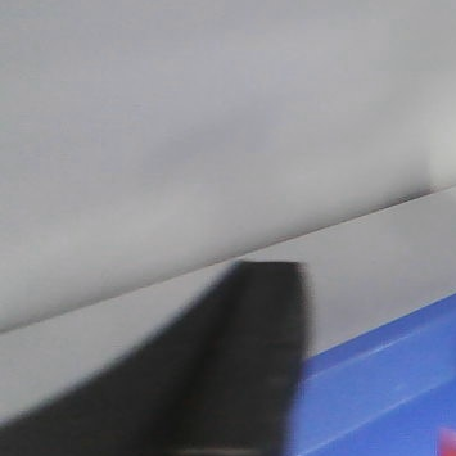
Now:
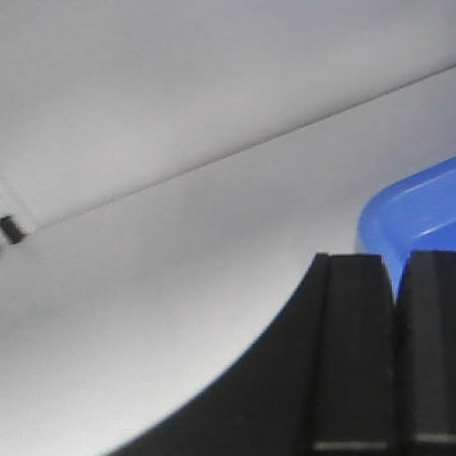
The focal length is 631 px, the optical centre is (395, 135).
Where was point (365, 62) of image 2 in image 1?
[89, 253]
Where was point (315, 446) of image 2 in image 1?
on the gripper
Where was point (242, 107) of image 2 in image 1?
out of view
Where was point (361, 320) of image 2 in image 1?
on the gripper
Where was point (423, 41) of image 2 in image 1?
[175, 230]
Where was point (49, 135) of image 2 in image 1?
out of view
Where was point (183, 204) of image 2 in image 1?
out of view
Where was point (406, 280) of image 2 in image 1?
on the gripper
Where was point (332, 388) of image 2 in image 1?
on the gripper
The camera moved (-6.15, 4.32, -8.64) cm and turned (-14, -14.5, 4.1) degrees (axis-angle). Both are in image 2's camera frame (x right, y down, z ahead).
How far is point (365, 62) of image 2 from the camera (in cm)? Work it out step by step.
Same point in image 1: (89, 253)
Lens distortion: small
With the camera's turn undone = (89, 253) rotated by (14, 14.5, -4.1) degrees = (275, 108)
Parallax in x = 275 - 365 = -90 px
Pixels from centre = 275 - 395 = -120 px
Depth = (focal length · move right - pixels from centre · move ahead) / parallax = (631 · (-6.15) - (-120) · (-8.64)) / (-90) = (-3880.65 - 1036.8) / (-90) = -4917.45 / (-90) = 54.6 cm
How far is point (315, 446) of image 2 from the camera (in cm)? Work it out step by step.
Same point in image 1: it moves with the camera, so can't triangulate
Depth ≈ 7.2 cm
